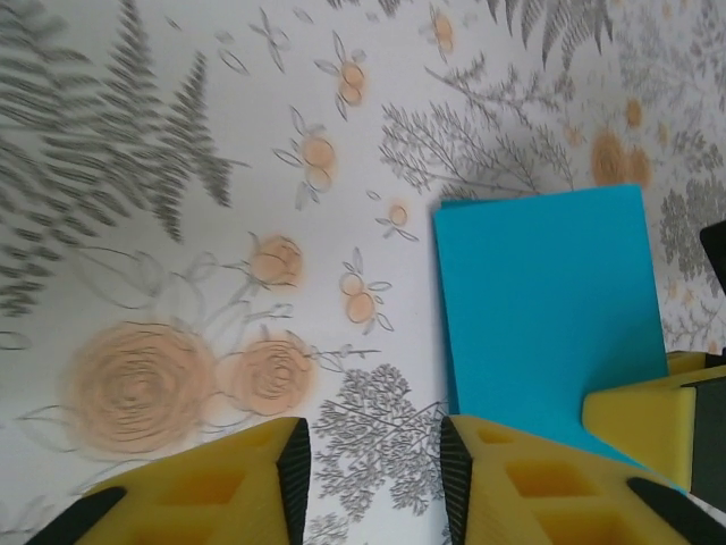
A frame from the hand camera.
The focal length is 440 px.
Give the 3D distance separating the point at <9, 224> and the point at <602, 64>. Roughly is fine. 326 mm.
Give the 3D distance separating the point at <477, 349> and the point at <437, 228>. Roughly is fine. 53 mm.
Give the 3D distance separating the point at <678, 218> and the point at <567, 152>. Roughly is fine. 156 mm.
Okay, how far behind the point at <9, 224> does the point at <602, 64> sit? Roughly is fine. 172 mm.
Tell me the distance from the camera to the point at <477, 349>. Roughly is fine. 183 mm.
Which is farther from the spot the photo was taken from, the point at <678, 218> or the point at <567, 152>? The point at <678, 218>.
